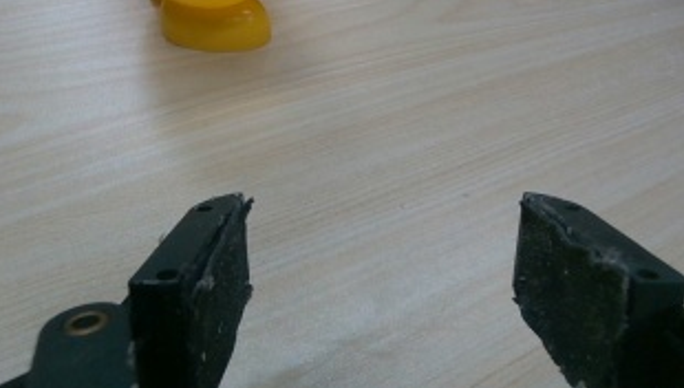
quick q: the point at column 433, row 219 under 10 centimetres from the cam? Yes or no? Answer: No.
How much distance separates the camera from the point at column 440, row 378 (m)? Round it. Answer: 0.13 metres.
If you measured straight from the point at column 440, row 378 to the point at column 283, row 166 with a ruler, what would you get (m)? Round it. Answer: 0.09 metres.
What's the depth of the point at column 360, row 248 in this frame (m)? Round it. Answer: 0.16 metres.
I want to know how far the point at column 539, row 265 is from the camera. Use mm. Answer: 91 millimetres.
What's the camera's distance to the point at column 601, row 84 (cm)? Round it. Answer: 24 centimetres.
